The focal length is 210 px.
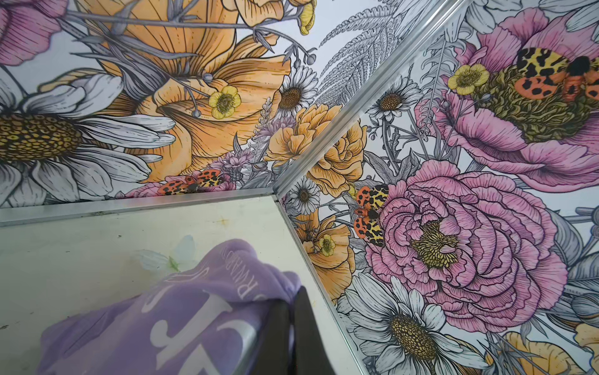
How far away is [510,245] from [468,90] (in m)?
0.301

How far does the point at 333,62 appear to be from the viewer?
1.419 ft

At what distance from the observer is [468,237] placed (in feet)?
1.471

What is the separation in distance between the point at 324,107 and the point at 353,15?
7.76 inches

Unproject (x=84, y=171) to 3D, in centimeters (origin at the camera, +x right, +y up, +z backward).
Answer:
(-33.4, 1.3, -33.8)

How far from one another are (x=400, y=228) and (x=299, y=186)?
1.091 ft

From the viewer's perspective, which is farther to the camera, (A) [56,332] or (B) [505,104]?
(B) [505,104]

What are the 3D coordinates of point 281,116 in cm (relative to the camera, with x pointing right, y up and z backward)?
(-2.4, 13.7, -48.2)

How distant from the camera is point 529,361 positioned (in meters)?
0.399

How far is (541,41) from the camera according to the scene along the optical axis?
37.5cm

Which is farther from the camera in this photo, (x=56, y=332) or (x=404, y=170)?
(x=404, y=170)

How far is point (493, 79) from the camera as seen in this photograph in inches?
16.38

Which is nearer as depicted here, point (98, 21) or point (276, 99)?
point (98, 21)

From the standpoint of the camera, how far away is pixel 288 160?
2.196 feet

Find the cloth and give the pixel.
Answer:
(181, 324)

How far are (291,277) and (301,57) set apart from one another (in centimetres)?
38.2

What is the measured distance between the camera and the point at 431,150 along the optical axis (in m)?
0.485

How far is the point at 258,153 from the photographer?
549mm
